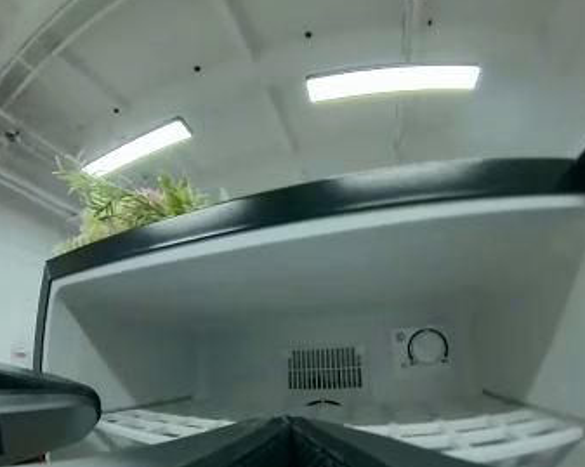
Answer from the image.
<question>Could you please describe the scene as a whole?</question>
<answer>The camera looks upward into an open white compartment with a dark outer edge, which contains a vent, a round dial and slatted racks. Green foliage rests on top of the unit, and two bright rectangular lights shine from a pale ceiling. Dark parts of what appears to be a gripper are visible along the bottom of the view.</answer>
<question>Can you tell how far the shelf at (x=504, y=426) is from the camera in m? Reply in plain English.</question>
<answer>About 0.11 metres from the camera.</answer>
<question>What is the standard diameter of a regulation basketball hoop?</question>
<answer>A regulation basketball hoop has an inner diameter of 18 inches, or about 46 centimetres.</answer>
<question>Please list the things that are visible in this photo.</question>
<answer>The photo shows an open compartment with a vent, a round dial and white slatted racks, along with a plant, two ceiling lights and parts of a dark gripper.</answer>
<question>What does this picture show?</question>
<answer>The picture shows a low-angle view into an open, white-lined compartment resembling a refrigerator or freezer, with greenery on top and lit ceiling lights above.</answer>
